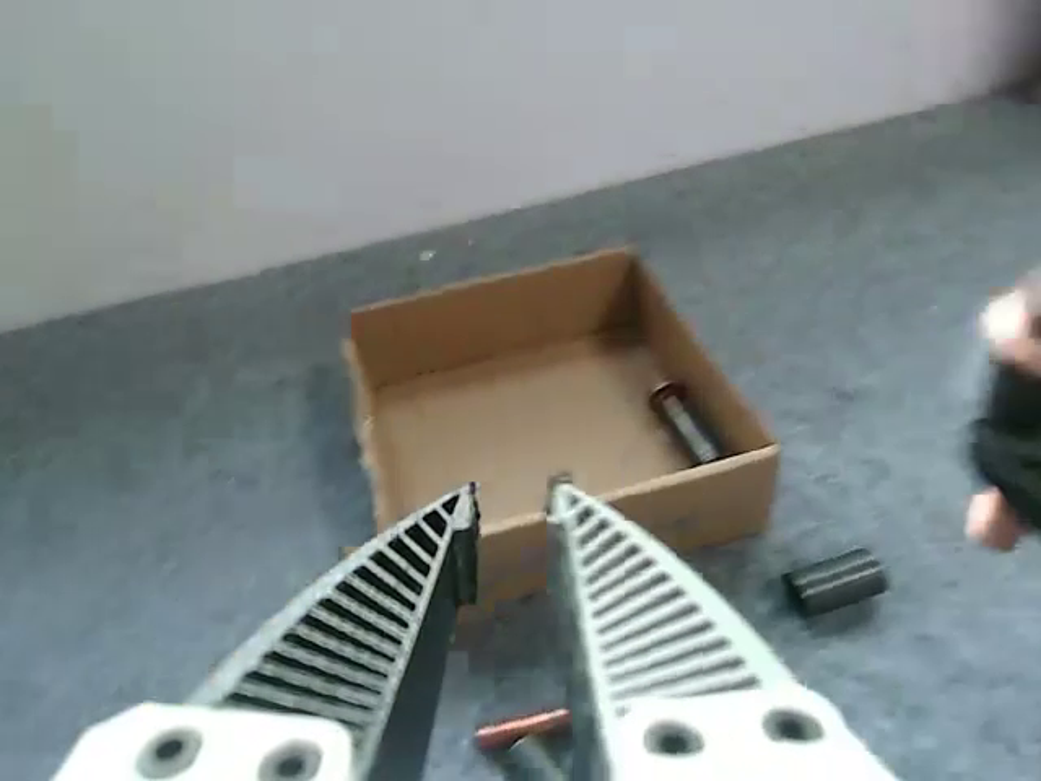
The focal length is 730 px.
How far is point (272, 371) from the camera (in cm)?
41.9
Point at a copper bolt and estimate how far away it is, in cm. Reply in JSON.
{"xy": [493, 736], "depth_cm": 25.4}
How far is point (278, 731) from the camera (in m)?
0.073
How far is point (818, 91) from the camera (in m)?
0.525
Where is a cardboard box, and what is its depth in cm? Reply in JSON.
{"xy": [508, 381], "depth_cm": 38.8}
